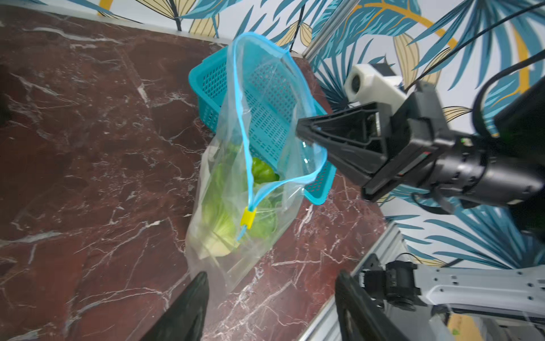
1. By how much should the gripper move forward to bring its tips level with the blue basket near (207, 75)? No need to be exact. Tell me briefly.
About 35 centimetres.
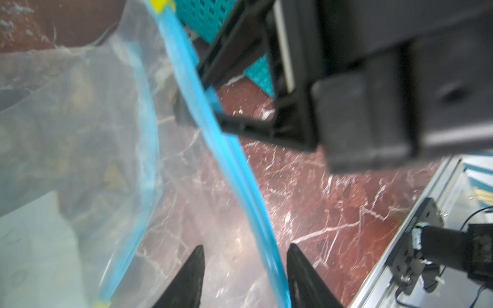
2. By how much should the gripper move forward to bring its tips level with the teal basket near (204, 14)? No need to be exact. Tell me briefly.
About 15 centimetres.
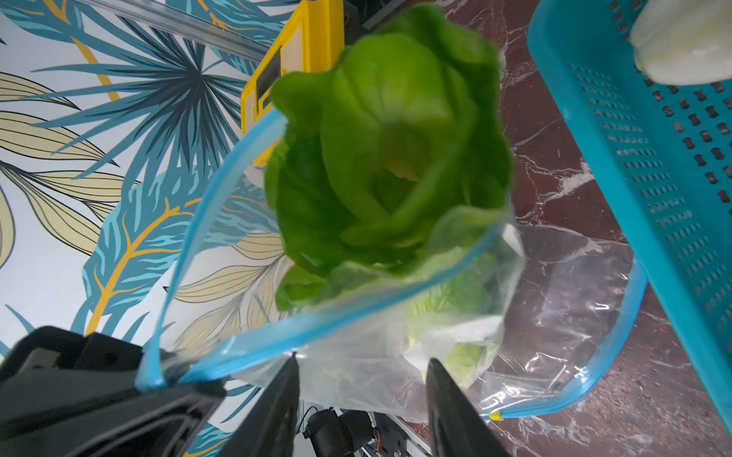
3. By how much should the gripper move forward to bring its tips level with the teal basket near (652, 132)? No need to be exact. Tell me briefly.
About 18 centimetres.
